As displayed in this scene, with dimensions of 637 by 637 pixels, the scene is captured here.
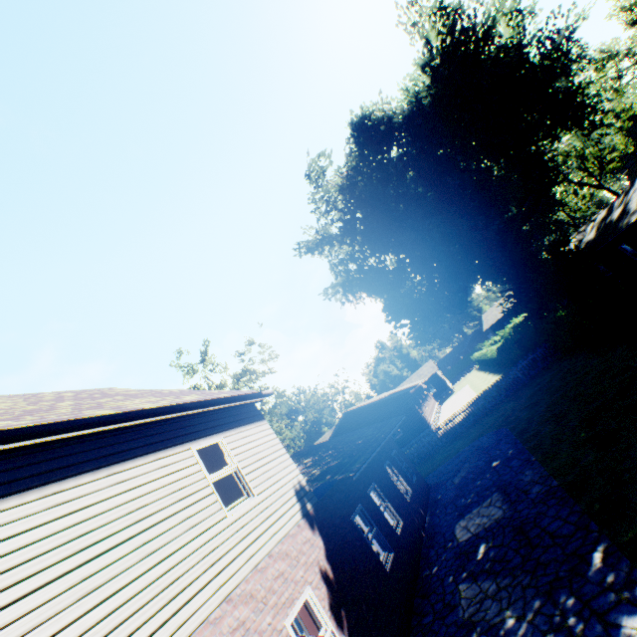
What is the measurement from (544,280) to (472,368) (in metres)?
45.3

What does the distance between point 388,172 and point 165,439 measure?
89.1ft

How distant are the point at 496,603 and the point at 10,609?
7976 mm

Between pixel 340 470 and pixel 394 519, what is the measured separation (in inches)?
161

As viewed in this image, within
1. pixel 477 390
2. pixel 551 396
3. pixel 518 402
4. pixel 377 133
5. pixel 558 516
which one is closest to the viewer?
pixel 558 516

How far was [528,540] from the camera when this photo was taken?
7.41 m

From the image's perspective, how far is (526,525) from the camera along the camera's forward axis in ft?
26.2

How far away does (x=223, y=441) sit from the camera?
24.6ft

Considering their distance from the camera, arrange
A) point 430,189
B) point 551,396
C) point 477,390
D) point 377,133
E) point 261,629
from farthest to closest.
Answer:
point 477,390 > point 430,189 > point 377,133 > point 551,396 > point 261,629

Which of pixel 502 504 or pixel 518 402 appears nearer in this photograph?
pixel 502 504

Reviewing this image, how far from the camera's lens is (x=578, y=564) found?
19.1 feet

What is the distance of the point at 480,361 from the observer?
5384cm

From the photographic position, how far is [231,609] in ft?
16.3

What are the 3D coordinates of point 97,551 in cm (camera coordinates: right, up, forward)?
(-294, -310, 423)

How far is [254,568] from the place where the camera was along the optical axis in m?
5.76

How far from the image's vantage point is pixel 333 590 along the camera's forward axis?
678 cm

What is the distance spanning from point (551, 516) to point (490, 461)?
6.47 meters

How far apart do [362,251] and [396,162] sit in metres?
9.58

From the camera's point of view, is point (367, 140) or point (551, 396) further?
point (367, 140)

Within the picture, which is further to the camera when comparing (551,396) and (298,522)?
(551,396)

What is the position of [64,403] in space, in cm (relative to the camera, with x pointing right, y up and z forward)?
(-586, -196, 734)

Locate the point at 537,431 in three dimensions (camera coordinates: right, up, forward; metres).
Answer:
(8.75, -4.50, 12.70)

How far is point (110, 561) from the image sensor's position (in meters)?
4.27
